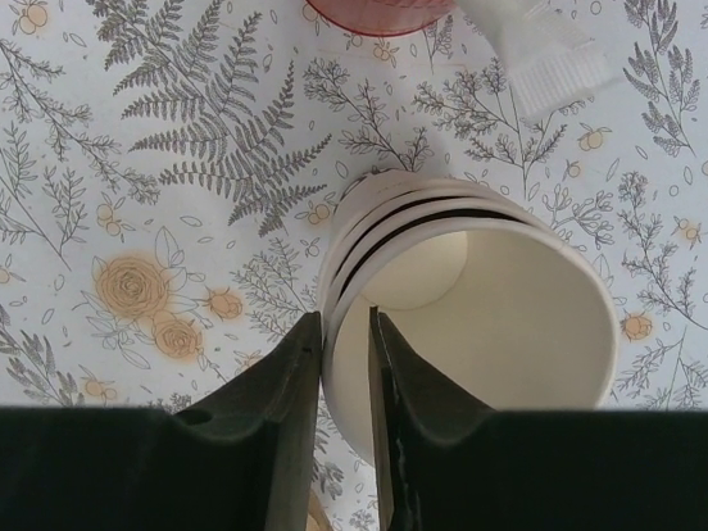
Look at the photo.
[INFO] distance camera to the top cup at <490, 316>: 0.204 m
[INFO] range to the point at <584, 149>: 0.288 m
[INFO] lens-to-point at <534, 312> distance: 0.180 m
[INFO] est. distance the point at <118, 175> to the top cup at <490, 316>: 0.214 m
